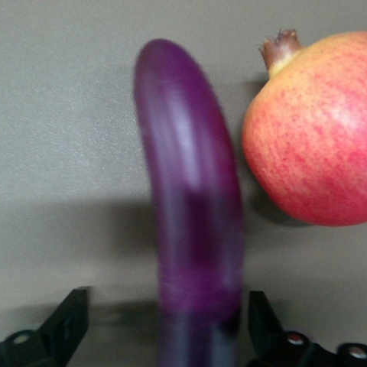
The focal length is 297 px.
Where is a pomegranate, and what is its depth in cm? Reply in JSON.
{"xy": [338, 126], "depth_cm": 9.7}
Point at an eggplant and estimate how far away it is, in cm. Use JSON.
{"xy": [189, 207], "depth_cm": 11.4}
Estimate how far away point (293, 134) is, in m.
0.105
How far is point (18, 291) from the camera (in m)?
0.145
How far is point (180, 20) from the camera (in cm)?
15.5
